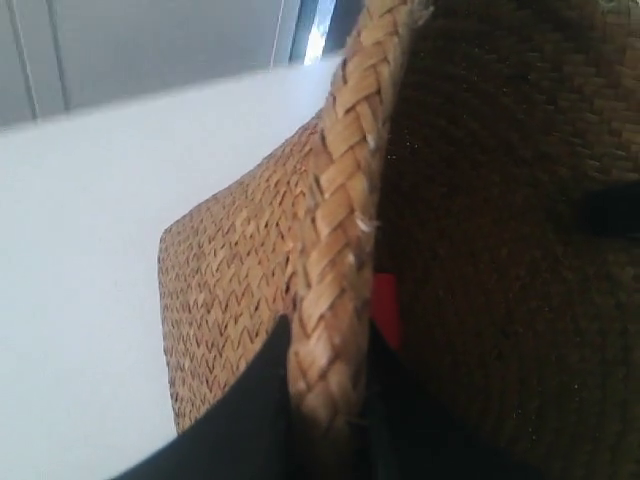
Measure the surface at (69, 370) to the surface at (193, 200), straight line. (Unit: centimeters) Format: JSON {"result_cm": 25.6}
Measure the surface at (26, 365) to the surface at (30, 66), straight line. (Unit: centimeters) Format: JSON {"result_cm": 56.6}
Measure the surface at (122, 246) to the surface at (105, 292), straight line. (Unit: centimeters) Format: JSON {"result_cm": 6.5}
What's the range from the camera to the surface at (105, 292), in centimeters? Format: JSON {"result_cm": 53.0}
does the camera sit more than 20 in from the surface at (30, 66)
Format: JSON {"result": true}
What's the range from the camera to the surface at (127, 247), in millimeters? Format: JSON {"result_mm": 576}
